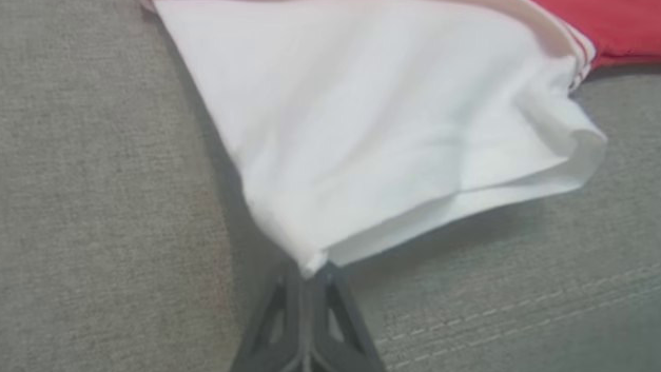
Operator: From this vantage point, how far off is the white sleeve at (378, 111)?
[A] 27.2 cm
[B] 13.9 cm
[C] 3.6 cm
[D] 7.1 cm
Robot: B
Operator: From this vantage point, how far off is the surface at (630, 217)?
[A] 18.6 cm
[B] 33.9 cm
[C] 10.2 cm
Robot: A
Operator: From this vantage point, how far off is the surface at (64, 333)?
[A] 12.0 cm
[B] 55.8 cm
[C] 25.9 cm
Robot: A
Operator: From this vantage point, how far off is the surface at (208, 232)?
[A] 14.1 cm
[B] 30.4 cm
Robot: A
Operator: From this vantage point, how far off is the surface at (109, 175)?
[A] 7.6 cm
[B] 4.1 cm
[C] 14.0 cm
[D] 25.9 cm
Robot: C
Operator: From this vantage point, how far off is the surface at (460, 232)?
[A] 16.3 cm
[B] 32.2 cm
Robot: A
